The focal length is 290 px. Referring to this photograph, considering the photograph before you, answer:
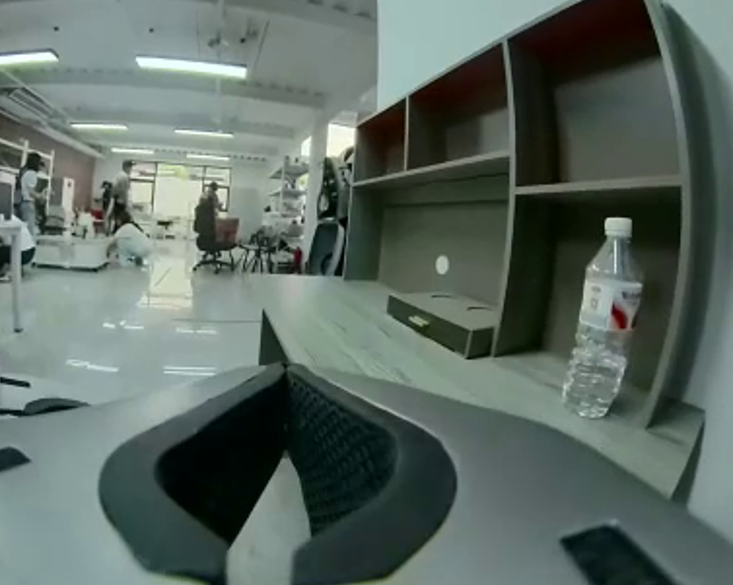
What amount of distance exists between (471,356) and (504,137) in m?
0.468

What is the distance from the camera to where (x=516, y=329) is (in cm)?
52.4

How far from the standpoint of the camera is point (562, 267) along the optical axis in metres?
0.516

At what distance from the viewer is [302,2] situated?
1752 mm

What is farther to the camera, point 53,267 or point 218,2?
point 53,267

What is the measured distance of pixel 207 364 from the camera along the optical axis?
1.833m

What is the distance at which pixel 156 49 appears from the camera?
2104 mm

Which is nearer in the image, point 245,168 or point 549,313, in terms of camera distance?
point 549,313

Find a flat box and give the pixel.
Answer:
(442, 315)

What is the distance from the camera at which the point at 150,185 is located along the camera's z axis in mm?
3718

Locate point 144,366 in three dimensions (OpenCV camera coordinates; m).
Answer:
(-1.372, 0.552, 1.559)

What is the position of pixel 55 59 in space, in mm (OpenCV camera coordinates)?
(-3414, -2504, 1380)

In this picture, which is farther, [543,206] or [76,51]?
[76,51]

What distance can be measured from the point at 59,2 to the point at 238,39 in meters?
1.960

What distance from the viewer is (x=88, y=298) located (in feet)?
7.129

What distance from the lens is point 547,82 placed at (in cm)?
46.7

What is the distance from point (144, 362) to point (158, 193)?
3531 mm

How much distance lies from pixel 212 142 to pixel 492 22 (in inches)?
188.07
